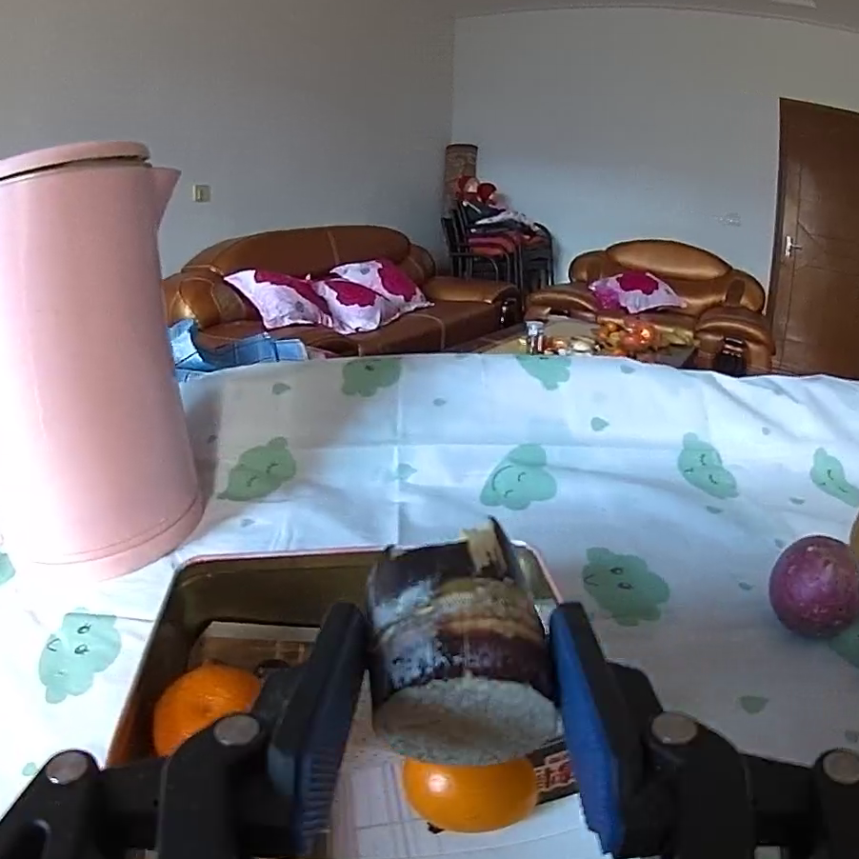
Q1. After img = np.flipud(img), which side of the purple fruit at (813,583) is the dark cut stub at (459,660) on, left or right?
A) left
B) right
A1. A

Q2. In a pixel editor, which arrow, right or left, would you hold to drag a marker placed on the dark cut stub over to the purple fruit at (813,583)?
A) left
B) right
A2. B

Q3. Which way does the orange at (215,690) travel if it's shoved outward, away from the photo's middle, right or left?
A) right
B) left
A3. B

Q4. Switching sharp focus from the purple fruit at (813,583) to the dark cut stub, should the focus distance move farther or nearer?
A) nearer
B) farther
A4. A

